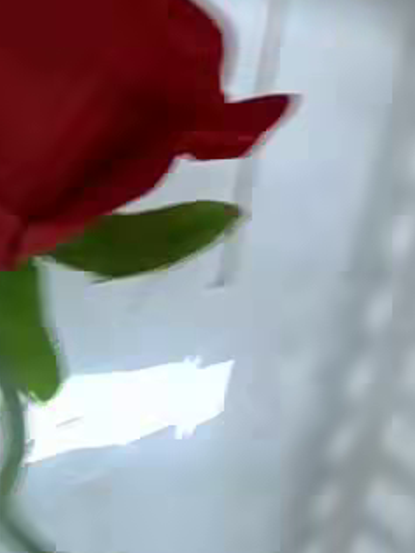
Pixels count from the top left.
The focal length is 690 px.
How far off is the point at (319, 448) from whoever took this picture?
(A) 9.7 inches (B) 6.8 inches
(A) 9.7 inches
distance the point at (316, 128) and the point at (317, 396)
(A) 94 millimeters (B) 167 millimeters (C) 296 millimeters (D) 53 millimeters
(A) 94 millimeters
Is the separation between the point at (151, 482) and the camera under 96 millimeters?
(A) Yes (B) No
(B) No
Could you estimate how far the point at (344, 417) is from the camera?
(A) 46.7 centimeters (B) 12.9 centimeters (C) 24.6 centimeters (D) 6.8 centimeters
(C) 24.6 centimeters
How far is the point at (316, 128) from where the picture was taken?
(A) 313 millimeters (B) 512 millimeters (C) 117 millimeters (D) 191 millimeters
(D) 191 millimeters
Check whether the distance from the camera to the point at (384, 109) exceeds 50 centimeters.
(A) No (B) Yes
(A) No
